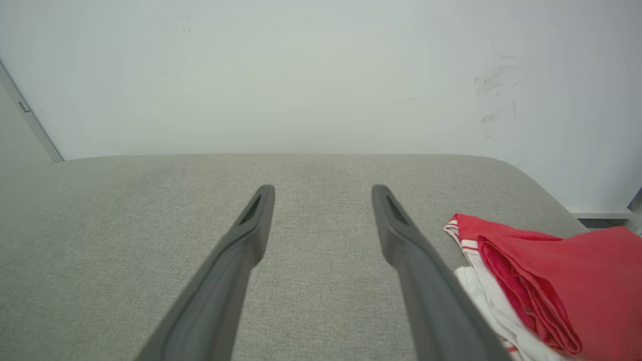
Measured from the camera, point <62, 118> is 764mm away.
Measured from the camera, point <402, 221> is 86mm away.
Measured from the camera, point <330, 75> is 610mm away.
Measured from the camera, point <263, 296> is 246mm away.
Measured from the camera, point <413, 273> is 70mm away.
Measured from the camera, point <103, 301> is 248mm away.
